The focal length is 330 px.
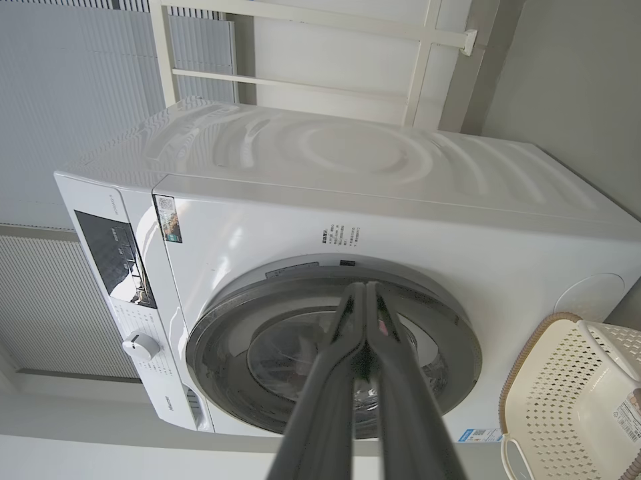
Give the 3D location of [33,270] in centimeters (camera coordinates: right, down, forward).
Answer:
(-114.6, 12.1, 139.9)

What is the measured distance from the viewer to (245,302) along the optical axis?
0.439 m

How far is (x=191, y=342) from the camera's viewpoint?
1.605 ft

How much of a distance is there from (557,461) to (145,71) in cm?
148.3

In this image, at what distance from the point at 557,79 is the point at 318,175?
0.619 m

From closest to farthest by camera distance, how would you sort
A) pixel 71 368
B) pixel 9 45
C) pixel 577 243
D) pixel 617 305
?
pixel 577 243 < pixel 617 305 < pixel 9 45 < pixel 71 368

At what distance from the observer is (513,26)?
2.848 ft

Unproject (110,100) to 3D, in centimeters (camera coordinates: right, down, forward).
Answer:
(-72.1, -48.3, 118.4)

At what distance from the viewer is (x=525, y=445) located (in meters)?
0.518

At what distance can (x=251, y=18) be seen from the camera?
1.062 metres

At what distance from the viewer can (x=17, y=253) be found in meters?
1.367

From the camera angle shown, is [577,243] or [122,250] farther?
[122,250]

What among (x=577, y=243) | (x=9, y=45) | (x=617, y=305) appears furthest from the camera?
(x=9, y=45)

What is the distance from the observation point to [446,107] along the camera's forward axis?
1163mm

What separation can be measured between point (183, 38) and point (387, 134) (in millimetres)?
847

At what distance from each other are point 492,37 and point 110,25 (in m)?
1.171

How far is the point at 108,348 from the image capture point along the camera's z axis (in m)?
1.576

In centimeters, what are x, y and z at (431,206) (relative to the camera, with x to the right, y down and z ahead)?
(14.8, -4.5, 42.7)

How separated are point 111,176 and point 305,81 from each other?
884 millimetres

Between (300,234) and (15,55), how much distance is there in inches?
52.97

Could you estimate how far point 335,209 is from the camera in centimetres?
40.4

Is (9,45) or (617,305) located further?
(9,45)
